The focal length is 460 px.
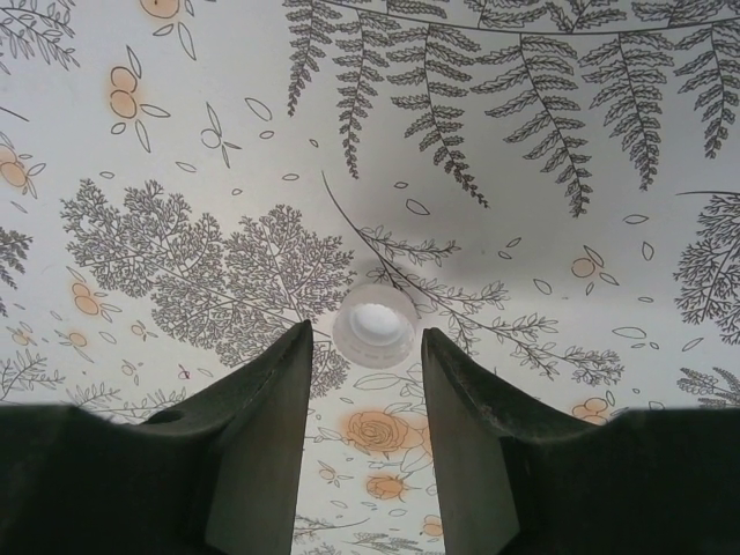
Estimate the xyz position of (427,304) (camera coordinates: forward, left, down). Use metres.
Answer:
(0.169, -0.020, 0.011)

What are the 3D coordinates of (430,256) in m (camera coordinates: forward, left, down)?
(0.159, -0.020, -0.007)

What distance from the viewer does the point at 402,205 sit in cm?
15.2

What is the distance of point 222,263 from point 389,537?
177 millimetres

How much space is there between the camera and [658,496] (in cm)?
3.2

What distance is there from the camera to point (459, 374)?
0.325 feet

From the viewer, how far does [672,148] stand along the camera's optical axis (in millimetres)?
129

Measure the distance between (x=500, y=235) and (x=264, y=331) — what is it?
102 mm

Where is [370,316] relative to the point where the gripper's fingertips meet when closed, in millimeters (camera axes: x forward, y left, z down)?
(18, -1, -4)

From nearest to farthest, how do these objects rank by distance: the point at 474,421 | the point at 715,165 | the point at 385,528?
the point at 474,421
the point at 715,165
the point at 385,528

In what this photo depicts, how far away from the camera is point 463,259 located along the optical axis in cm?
15.7

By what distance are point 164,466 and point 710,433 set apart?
0.166 ft

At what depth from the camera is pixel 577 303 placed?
15.8 centimetres

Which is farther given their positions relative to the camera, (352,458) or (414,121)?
(352,458)

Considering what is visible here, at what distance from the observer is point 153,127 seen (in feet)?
0.504

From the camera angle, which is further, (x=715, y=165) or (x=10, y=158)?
(x=10, y=158)

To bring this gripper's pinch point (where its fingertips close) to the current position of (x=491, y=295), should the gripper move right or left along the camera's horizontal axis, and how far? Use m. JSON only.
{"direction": "right", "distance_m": 0.044}

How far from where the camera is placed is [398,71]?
13.2cm

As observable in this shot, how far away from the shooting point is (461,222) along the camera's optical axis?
15.1 centimetres

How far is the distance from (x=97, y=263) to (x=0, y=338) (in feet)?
0.283

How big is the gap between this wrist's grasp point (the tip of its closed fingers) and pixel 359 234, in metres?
0.035

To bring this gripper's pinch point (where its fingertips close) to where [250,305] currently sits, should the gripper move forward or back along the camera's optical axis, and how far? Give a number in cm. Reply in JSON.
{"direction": "forward", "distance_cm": 3.5}

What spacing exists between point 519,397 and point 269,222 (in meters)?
0.109

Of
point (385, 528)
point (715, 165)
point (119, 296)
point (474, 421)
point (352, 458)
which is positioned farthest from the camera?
point (385, 528)

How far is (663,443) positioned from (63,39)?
18.6cm

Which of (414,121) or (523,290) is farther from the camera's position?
(523,290)

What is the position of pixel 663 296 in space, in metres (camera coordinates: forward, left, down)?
(0.151, -0.097, 0.007)
